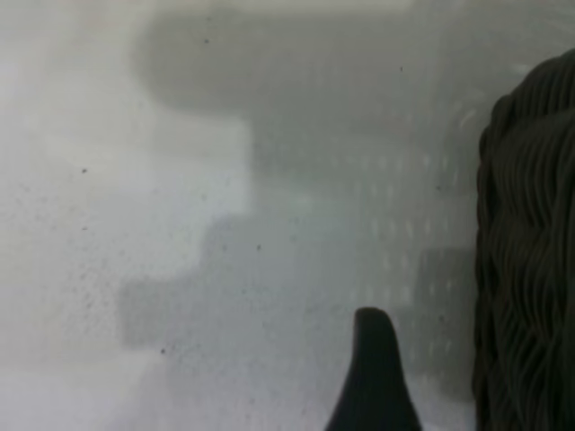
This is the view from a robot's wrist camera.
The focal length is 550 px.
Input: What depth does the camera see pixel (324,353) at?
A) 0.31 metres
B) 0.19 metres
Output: B) 0.19 metres
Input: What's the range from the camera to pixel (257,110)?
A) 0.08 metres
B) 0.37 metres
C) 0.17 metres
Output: C) 0.17 metres
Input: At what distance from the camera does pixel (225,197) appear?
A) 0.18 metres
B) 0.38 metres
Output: A) 0.18 metres
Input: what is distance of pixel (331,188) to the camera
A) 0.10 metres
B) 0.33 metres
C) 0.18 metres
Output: C) 0.18 metres
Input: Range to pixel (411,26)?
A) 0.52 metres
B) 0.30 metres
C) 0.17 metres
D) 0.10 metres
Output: C) 0.17 metres
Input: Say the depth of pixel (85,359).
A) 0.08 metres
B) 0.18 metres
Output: B) 0.18 metres
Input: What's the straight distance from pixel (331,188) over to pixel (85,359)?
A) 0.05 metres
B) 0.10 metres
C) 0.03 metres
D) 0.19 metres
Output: B) 0.10 metres
